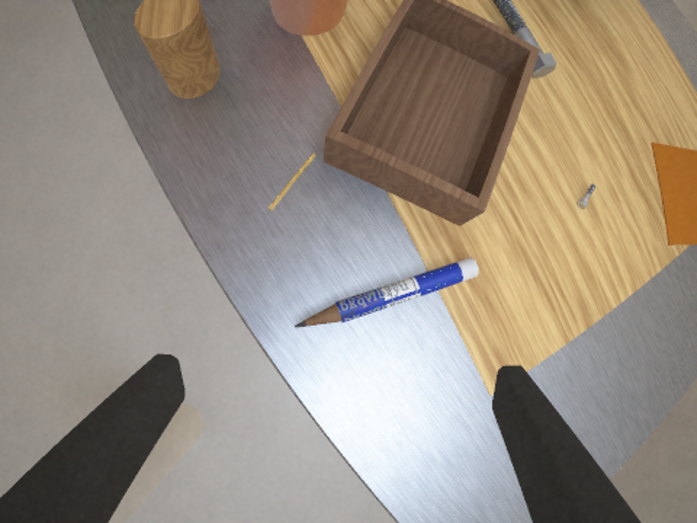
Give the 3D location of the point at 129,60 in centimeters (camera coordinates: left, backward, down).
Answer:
(19.0, -30.9, -17.2)

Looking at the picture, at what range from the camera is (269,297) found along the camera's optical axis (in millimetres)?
298

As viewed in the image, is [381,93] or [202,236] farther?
[381,93]

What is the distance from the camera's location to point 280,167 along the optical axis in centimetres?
31.0

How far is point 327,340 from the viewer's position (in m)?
0.30

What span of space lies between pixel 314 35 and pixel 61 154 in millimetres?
970

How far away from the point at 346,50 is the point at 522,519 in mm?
419

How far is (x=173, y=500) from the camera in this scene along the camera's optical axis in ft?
2.88

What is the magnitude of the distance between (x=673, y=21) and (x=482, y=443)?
0.56 metres

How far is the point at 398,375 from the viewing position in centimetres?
30.0

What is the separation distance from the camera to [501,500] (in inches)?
11.59

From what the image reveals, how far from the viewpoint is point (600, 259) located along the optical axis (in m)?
0.33

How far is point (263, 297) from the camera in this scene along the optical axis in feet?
0.98

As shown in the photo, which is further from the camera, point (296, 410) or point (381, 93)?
point (296, 410)

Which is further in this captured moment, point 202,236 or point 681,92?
point 681,92

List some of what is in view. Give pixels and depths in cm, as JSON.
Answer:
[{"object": "tray", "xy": [434, 109], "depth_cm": 32.3}, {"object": "tile", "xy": [689, 196], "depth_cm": 34.3}, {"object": "marker", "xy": [395, 294], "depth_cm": 29.0}, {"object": "bolt", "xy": [585, 198], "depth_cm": 32.3}, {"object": "cylinder", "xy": [179, 45], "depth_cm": 24.0}]

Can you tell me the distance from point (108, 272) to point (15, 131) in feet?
1.81

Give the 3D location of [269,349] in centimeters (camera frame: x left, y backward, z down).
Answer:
(5.6, -29.4, 6.1)
